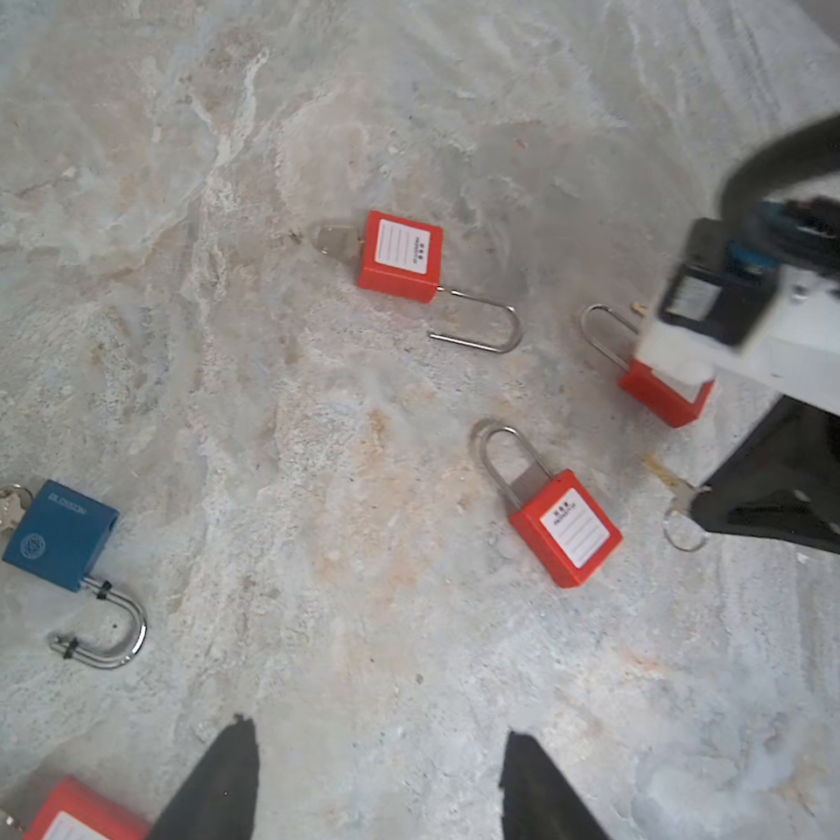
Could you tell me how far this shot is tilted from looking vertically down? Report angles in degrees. 24°.
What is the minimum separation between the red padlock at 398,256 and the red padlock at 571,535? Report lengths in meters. 0.045 m.
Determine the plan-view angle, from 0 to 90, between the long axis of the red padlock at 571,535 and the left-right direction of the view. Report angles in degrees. 48°.
